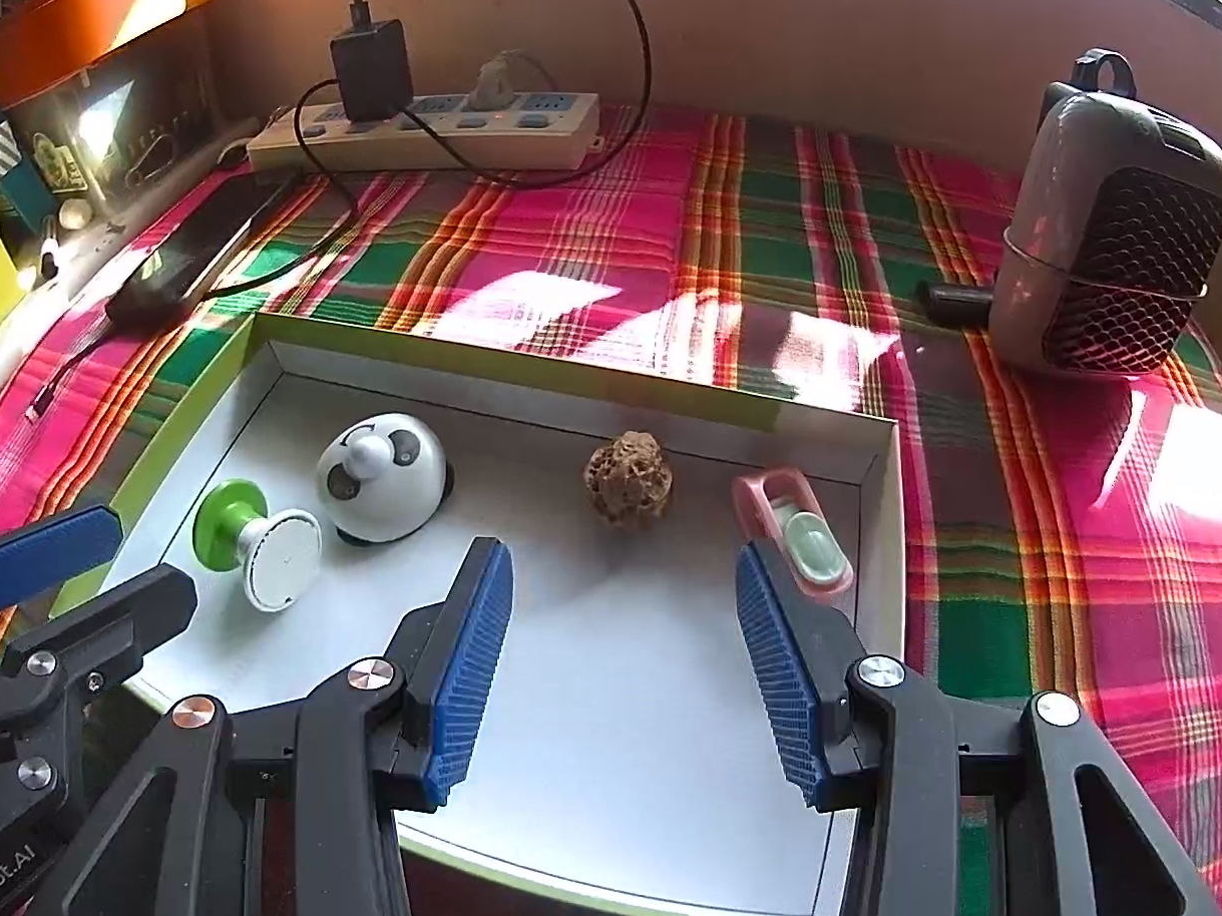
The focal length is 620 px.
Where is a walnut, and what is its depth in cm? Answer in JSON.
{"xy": [625, 476], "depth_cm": 17.1}
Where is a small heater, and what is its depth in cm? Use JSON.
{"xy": [1121, 217], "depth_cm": 16.9}
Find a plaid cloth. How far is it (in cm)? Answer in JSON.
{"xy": [1104, 543], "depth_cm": 18.0}
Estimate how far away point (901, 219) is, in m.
0.327
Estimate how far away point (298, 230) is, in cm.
32.4
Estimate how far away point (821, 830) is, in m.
0.127
